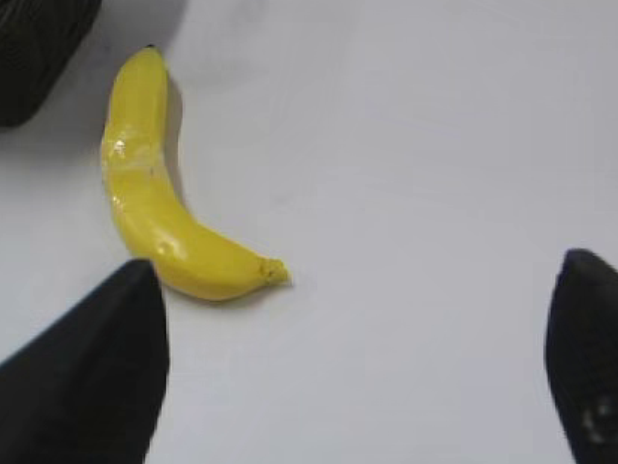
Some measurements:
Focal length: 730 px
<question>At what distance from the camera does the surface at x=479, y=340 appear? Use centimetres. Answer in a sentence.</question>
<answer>The estimated depth of the surface at x=479, y=340 from the camera is 35.0 centimeters.</answer>
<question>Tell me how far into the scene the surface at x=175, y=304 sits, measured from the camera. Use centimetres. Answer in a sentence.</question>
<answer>From the viewpoint of this photo, the surface at x=175, y=304 is 36.8 centimeters away.</answer>
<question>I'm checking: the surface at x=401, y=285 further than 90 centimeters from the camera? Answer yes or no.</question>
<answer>no</answer>
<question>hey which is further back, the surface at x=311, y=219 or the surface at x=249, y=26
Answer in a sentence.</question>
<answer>Seen from the camera, of the surface at x=311, y=219 and the surface at x=249, y=26 the further one is the surface at x=249, y=26.</answer>
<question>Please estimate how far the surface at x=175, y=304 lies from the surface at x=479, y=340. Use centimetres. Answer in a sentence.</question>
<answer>The actual distance between the surface at x=175, y=304 and the surface at x=479, y=340 is close to 14.7 centimeters.</answer>
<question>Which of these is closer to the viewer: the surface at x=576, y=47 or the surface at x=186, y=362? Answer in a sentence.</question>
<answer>Looking at the surface at x=576, y=47 and the surface at x=186, y=362, what sits nearer the lens is the surface at x=186, y=362.</answer>
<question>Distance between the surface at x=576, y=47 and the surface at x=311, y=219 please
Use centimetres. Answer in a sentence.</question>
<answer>As the crow flies, the surface at x=576, y=47 to the surface at x=311, y=219 is 21.4 centimeters.</answer>
